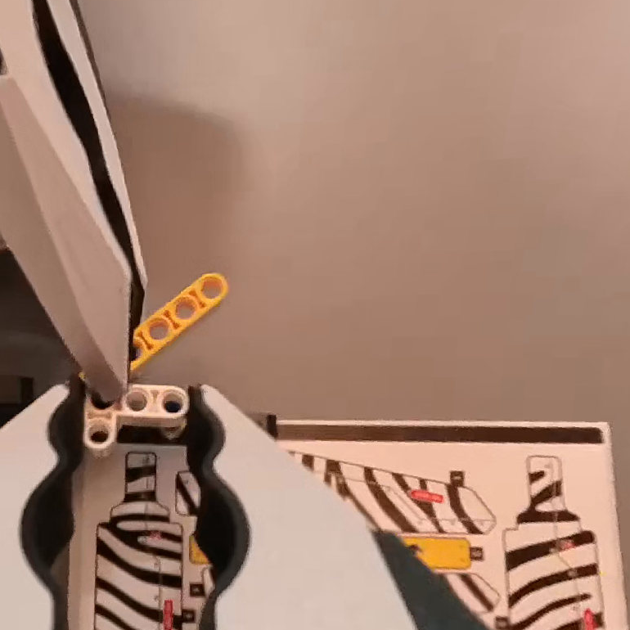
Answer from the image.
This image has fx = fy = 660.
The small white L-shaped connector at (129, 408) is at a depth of 0.146 meters.
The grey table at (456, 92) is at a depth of 0.232 meters.
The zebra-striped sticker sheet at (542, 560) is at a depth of 0.187 meters.
